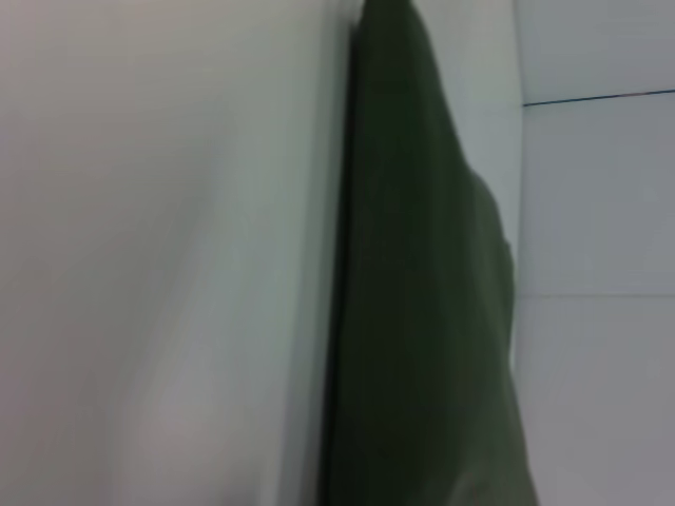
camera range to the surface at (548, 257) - 97.5 cm.
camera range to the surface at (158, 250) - 14.4 cm.
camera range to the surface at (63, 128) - 11.9 cm.
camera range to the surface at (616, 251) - 94.4 cm.
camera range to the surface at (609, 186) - 100.6 cm.
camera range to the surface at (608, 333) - 88.2 cm.
